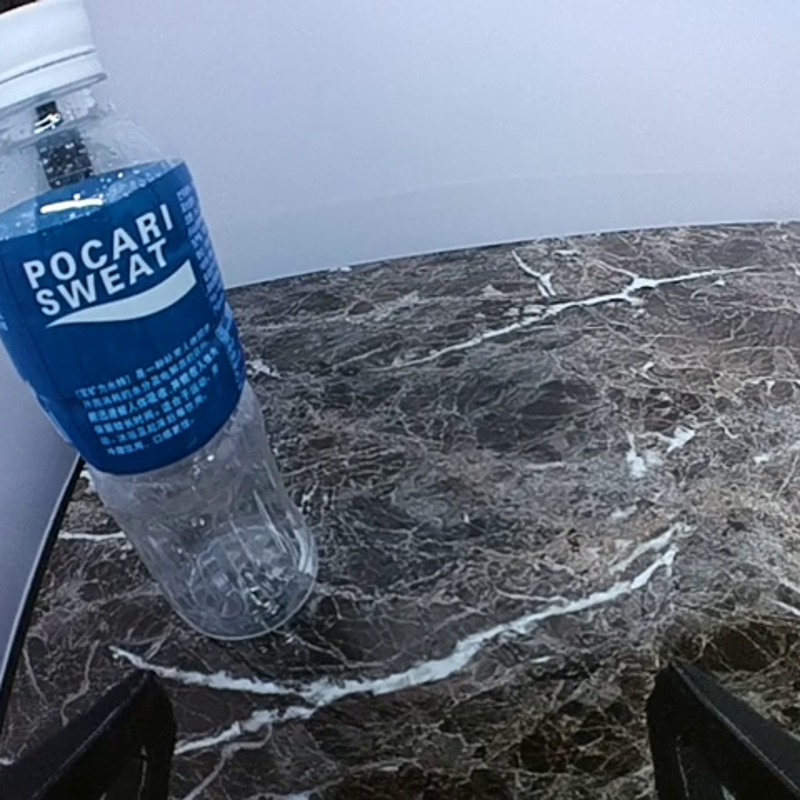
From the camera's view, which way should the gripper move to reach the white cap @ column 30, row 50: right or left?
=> left
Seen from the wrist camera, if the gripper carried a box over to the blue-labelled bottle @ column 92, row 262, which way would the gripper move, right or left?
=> left
